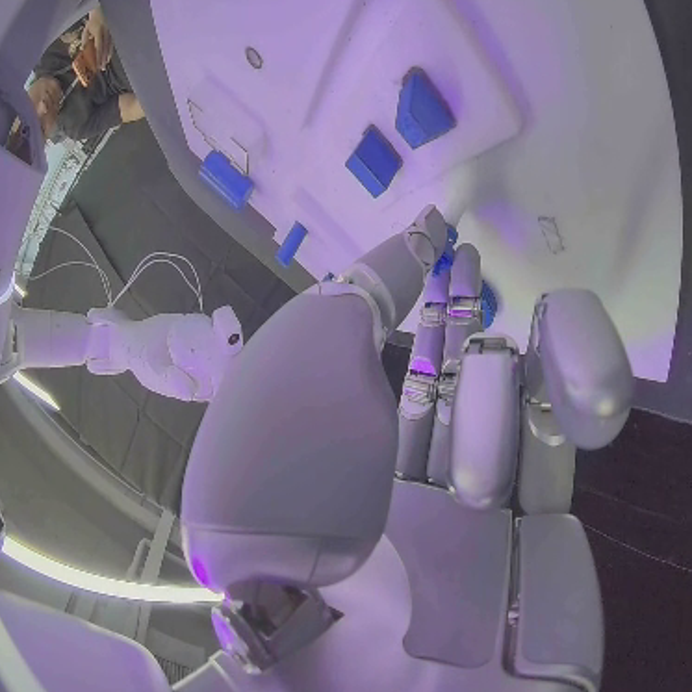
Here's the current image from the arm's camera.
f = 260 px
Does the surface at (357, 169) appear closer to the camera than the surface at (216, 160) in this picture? yes
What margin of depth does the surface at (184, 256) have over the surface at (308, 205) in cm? 92.9cm
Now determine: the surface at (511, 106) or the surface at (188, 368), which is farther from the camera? the surface at (188, 368)
